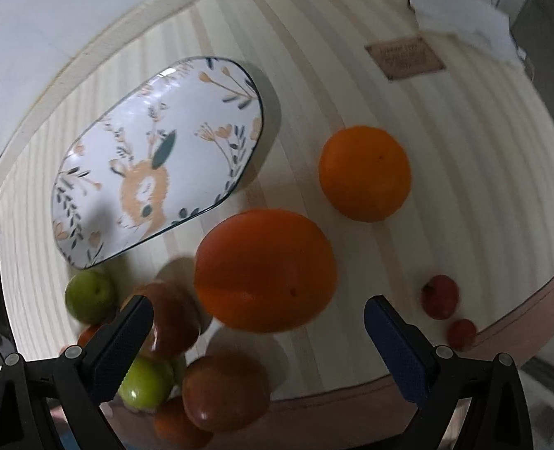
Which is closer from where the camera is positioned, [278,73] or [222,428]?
[222,428]

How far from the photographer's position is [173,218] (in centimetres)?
19.1

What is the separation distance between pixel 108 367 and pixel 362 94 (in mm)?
243

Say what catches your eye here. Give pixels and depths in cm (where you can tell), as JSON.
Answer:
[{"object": "white cloth", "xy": [462, 20]}, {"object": "deer-print plate", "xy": [103, 174], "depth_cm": 23.1}, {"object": "brown coaster", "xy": [404, 56], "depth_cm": 18.5}, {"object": "smaller orange", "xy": [364, 173], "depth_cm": 14.2}, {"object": "large orange", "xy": [264, 269], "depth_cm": 12.6}]

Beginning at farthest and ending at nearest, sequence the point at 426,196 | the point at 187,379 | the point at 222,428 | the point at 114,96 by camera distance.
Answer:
the point at 114,96 → the point at 426,196 → the point at 187,379 → the point at 222,428

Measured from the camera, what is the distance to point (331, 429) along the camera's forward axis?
0.17 metres

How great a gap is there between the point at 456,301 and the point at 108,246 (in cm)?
30.4

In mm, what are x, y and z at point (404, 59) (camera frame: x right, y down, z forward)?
(125, -156, 184)

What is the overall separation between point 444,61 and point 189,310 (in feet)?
1.08

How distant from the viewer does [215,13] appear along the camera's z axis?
0.763 feet

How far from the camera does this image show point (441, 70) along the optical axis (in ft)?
0.58

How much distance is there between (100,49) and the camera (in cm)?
24.4

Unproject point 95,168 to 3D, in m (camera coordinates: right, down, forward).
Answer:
(-0.207, -0.066, 0.234)

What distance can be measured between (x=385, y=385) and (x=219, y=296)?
0.519ft

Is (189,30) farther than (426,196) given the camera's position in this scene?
Yes

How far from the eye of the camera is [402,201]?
0.492 feet

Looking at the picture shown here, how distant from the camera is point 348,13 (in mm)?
199

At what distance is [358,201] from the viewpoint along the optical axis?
148 millimetres
